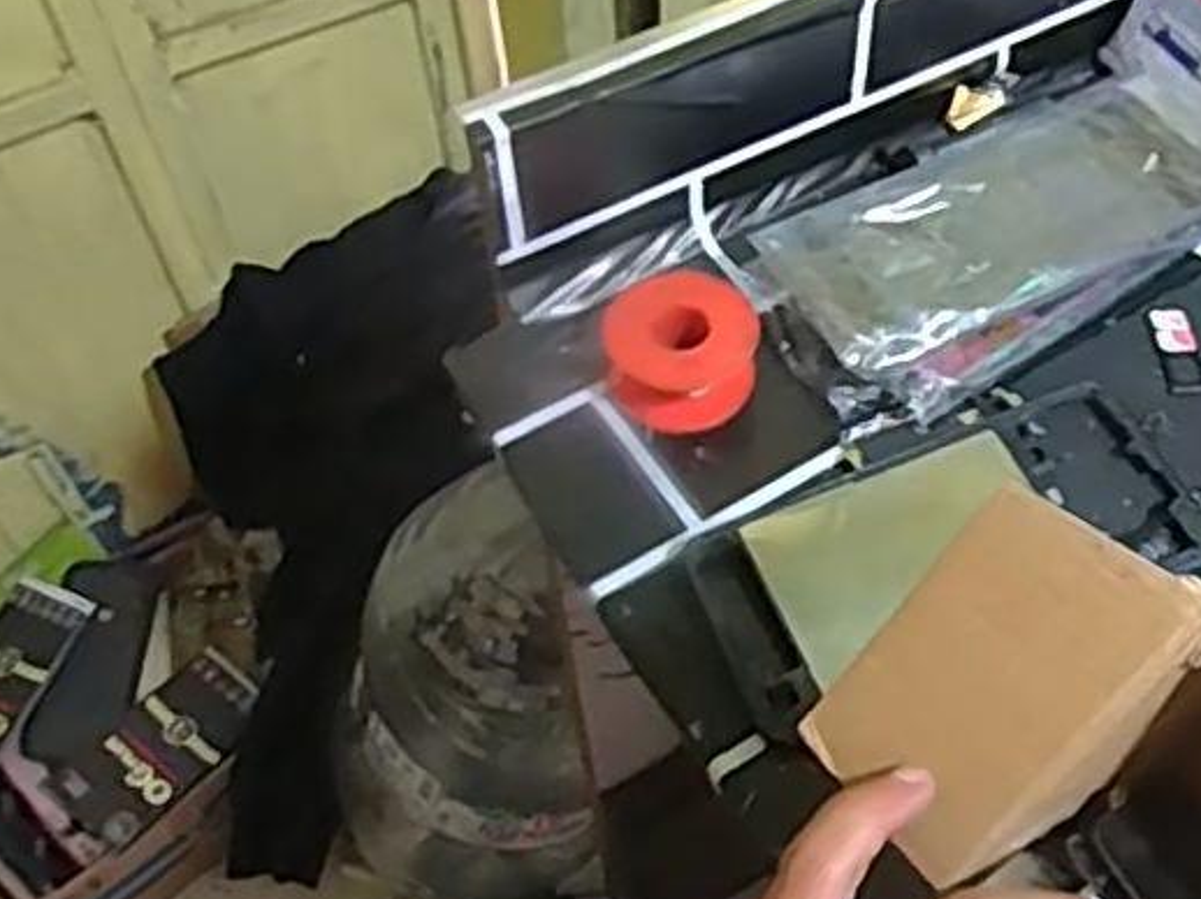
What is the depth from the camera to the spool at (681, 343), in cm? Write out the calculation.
Edge pixels: (680, 268), (680, 437)
Physical span across the view ≈ 6.0 cm
Span in pixels = 437 - 268 = 169 px
Focal length ≈ 1330 px
Distance from the camera = focal length × physical span / span in pixels = 1330 × 6.0 / 169 = 47.2 cm
